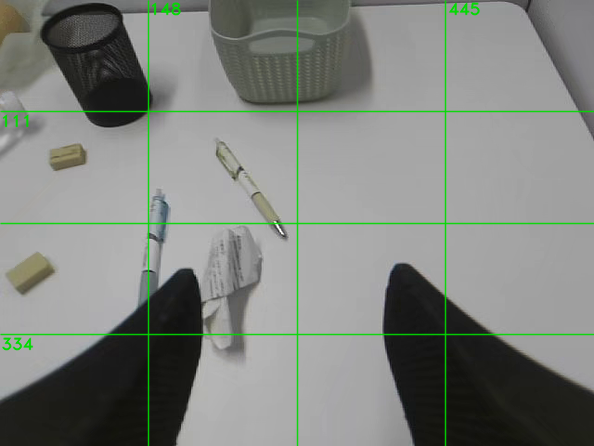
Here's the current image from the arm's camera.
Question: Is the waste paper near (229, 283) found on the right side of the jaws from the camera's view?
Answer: No

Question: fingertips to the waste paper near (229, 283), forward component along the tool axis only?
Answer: Something like 197 millimetres.

